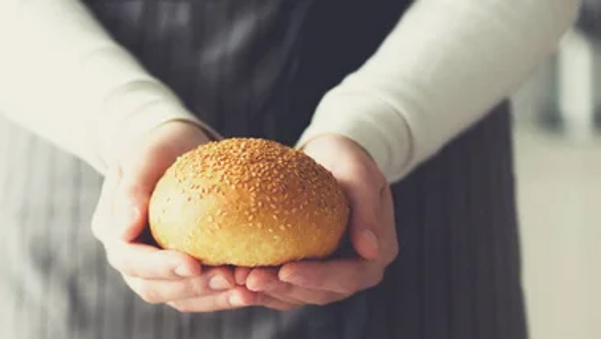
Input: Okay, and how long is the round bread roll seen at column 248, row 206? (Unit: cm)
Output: 11.0cm
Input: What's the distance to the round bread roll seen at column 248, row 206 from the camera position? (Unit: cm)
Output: 108.3cm
